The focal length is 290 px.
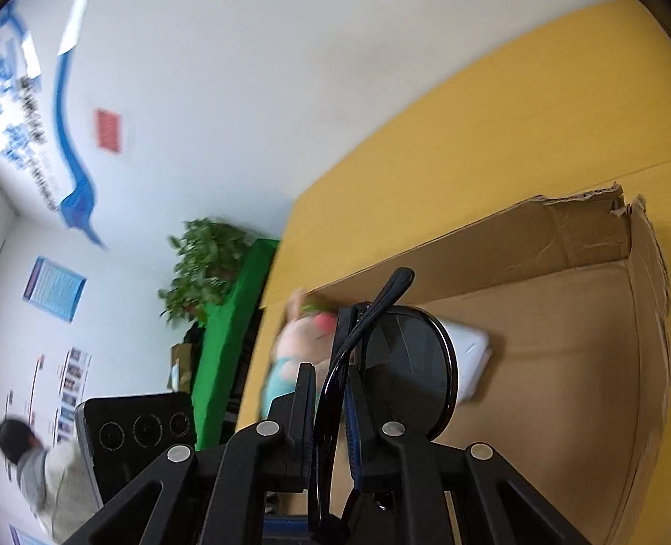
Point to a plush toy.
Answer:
[296, 358]

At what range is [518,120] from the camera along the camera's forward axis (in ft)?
0.92

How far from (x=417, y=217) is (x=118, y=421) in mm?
399

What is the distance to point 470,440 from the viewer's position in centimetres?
19.2

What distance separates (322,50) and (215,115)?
13.84 inches

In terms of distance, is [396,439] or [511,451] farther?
[511,451]

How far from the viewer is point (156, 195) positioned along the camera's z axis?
102.4 centimetres

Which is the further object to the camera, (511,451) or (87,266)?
(87,266)

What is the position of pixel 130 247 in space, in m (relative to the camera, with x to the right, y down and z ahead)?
(-1.399, -0.204, 1.605)

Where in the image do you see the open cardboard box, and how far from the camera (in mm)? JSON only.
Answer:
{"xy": [564, 349], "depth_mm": 161}

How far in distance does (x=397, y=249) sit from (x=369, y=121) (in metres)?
0.38

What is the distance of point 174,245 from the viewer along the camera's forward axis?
116.4cm

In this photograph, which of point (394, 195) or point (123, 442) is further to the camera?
point (394, 195)

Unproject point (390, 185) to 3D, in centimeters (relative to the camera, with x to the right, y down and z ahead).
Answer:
(9.6, -15.3, 48.4)

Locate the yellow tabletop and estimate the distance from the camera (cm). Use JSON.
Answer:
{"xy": [493, 137], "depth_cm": 31.3}

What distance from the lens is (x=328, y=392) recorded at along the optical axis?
100 millimetres

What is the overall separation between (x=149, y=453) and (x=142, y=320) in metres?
2.32

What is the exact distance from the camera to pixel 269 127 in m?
0.67

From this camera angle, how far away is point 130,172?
0.89 meters

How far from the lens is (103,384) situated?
5.144 feet
